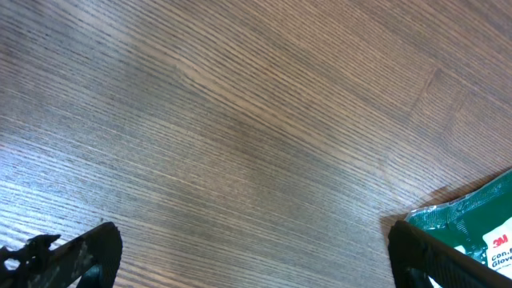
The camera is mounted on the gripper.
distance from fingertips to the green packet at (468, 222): 221 millimeters
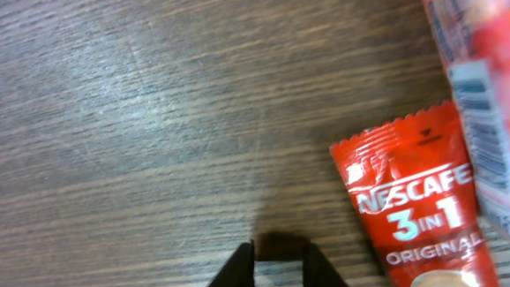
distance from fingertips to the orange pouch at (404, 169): 49 millimeters
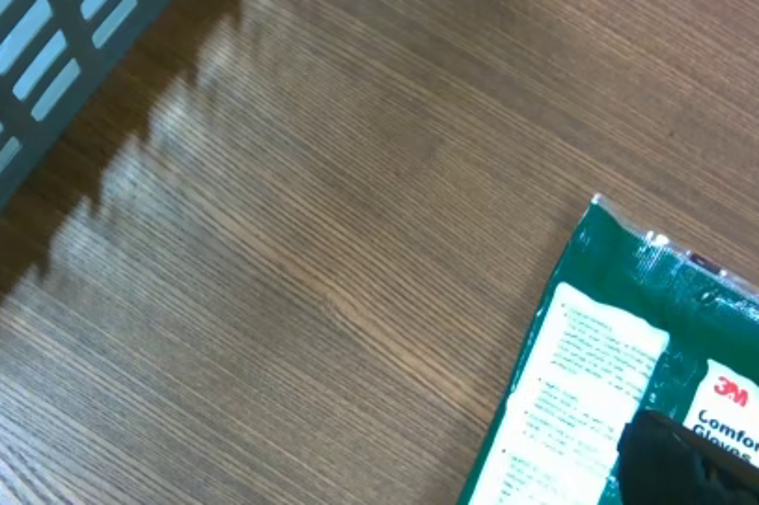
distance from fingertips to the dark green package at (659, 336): 231 millimeters
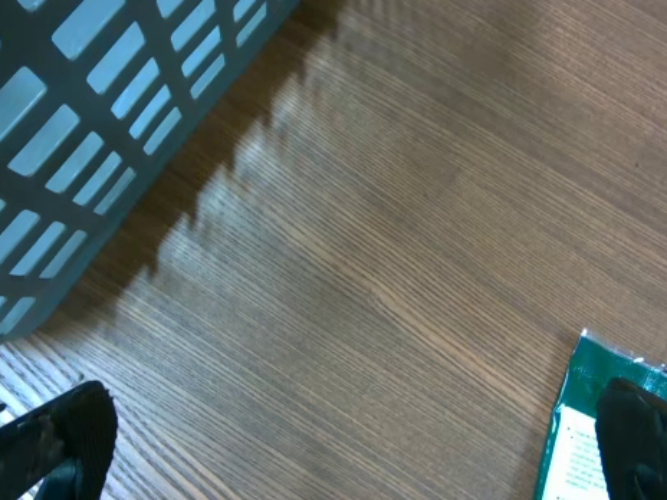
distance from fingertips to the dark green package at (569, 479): 217 millimeters
